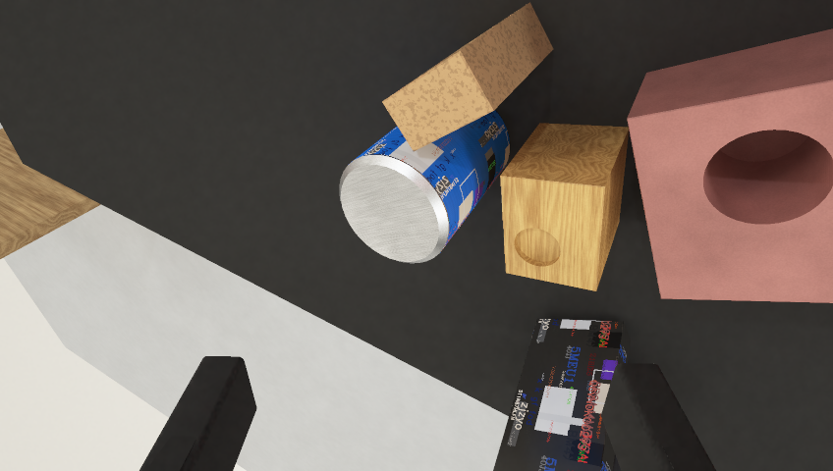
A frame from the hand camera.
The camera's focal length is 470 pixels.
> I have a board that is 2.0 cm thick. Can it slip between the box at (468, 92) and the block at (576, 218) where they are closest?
Yes.
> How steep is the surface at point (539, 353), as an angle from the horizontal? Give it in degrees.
79
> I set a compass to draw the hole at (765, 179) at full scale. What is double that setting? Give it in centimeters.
4.6
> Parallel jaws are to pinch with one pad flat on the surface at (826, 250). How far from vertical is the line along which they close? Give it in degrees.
0
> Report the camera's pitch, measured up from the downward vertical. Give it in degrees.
47
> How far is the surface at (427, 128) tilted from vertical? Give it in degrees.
90
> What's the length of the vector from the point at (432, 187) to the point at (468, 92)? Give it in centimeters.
5.5
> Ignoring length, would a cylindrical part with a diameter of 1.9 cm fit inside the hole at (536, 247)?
Yes.
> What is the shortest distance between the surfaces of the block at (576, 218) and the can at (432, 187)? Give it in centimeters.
1.9
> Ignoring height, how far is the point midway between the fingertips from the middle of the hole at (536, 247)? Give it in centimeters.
8.0
